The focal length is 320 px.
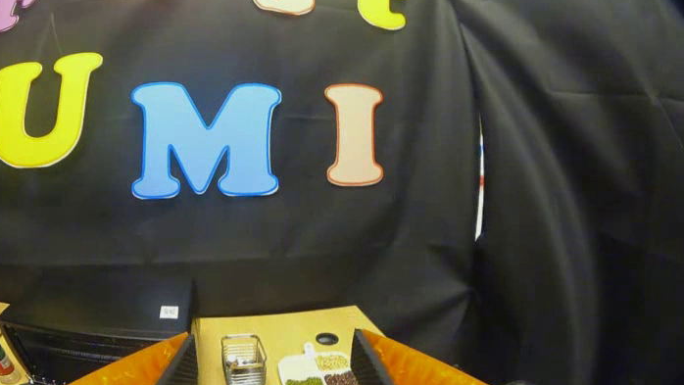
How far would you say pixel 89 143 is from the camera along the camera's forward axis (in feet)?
1.694

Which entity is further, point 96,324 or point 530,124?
point 530,124

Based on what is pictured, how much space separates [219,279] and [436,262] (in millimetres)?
618

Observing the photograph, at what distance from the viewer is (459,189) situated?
2.965 ft

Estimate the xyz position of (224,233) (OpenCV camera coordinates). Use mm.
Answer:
(-267, 108, 680)

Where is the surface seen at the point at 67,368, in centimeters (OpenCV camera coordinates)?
(-41.8, 32.8, 27.4)

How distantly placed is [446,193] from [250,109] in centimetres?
60.2

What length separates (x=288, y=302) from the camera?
75.8 centimetres

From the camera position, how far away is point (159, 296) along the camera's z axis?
1.456 ft

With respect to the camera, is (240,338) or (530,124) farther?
(530,124)

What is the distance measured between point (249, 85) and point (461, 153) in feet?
2.080

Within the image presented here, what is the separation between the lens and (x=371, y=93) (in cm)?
81.1

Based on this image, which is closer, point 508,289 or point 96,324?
point 96,324

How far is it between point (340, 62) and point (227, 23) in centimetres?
31.1

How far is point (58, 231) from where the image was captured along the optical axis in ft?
1.613

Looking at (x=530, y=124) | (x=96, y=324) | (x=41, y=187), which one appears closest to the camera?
(x=96, y=324)

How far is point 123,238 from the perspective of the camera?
1.878 feet

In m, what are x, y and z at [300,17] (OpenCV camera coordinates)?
(-0.081, -0.531, 0.712)

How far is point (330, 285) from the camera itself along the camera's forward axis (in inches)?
31.70

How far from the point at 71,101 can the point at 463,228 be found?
1.111 meters

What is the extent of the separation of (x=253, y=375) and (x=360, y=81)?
0.811 meters

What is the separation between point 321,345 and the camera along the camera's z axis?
61.5 centimetres

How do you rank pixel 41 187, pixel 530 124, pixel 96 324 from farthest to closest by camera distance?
1. pixel 530 124
2. pixel 41 187
3. pixel 96 324
